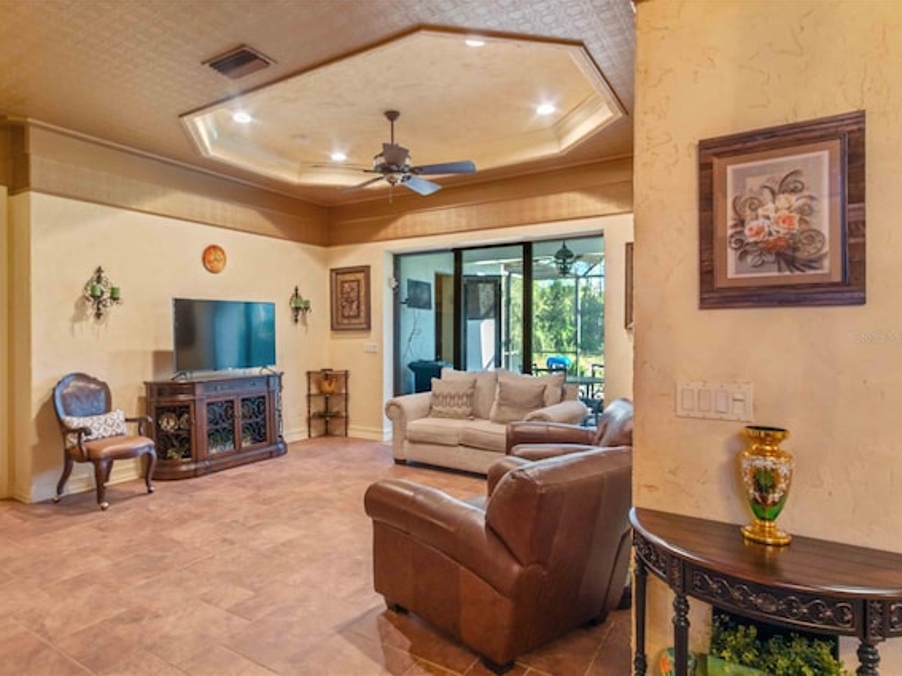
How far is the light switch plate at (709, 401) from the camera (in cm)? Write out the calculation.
Edges: (675, 400), (753, 403)
Actual span ≈ 24.4 cm
Apparent span = √((753 − 675)² + (403 − 400)²) = 78 px
Focal length ≈ 530 px
Distance = focal length × actual span / apparent span = 530 × 24.4 / 78 = 165.8 cm
